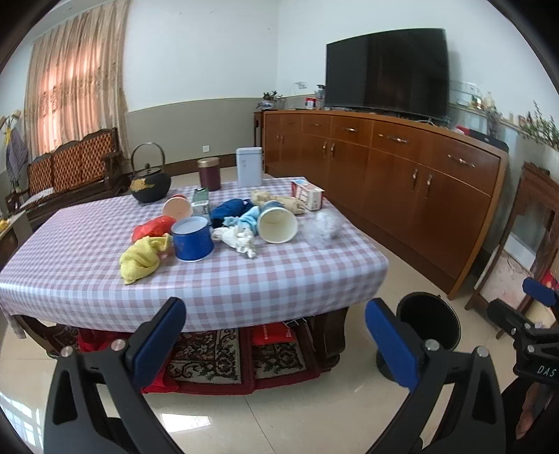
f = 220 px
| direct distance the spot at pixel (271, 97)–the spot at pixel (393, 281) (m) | 2.49 |
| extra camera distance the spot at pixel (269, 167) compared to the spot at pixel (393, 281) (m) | 1.46 |
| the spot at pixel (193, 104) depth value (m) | 2.18 |
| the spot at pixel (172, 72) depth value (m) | 1.84 |
